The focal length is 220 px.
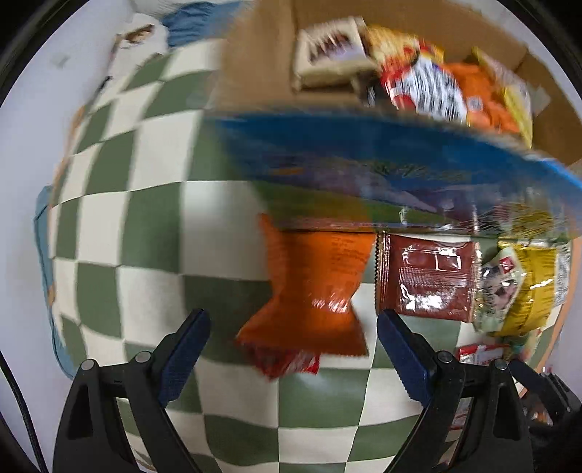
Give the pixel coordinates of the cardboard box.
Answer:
(363,141)

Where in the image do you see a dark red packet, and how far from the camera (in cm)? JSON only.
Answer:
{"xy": [427, 276], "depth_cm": 14.2}

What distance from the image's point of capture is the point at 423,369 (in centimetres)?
6.1

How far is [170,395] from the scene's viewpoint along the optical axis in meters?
0.060

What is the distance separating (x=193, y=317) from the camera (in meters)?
0.094

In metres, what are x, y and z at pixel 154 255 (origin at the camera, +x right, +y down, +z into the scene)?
(-0.114, 0.008, 0.160)

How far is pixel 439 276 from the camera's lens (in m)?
0.140

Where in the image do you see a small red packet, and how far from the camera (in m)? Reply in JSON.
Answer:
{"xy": [287, 361], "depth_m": 0.128}

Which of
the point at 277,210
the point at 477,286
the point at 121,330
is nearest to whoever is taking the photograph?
the point at 277,210

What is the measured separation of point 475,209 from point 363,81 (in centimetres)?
13.3

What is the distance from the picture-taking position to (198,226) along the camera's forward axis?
0.159 metres

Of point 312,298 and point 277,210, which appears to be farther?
point 312,298

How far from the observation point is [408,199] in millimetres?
77

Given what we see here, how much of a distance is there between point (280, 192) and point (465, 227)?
0.116m

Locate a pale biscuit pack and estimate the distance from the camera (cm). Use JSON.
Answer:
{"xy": [327, 55], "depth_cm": 13.2}

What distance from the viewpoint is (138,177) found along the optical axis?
167 mm

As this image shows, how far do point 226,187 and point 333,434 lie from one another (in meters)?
0.238

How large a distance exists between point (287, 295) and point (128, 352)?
172 mm

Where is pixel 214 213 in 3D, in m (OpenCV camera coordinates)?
(-0.057, -0.024, 0.159)

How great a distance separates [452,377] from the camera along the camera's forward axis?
52 mm

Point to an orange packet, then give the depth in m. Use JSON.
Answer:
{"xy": [312, 287], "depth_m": 0.143}

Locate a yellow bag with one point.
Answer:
(534, 291)

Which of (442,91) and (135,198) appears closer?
(442,91)
